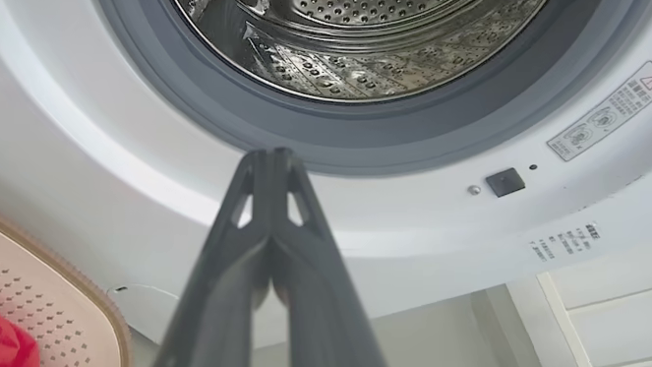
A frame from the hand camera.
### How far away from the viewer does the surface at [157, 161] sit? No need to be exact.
~40 cm.

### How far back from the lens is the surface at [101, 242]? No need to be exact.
~46 cm.

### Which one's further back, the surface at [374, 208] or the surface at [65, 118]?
The surface at [374, 208].

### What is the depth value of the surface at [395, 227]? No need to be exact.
~43 cm.

